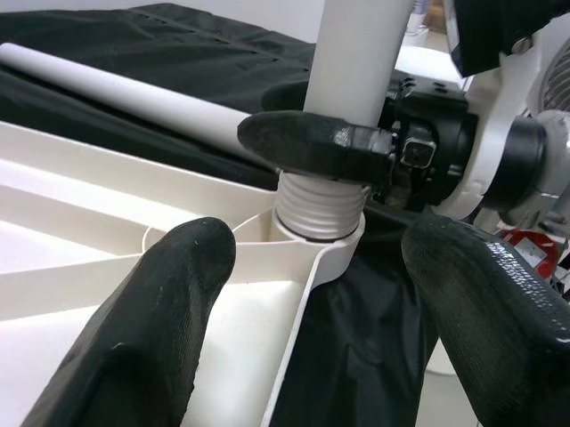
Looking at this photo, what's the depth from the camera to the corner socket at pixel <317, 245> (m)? 0.190 meters
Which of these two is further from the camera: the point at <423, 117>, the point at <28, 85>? the point at <28, 85>
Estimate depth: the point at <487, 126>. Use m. 0.148 meters
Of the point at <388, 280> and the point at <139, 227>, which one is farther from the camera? the point at <388, 280>
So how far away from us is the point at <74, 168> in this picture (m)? 0.239 meters
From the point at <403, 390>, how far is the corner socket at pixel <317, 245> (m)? 0.081 meters
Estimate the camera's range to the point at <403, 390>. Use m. 0.175 meters
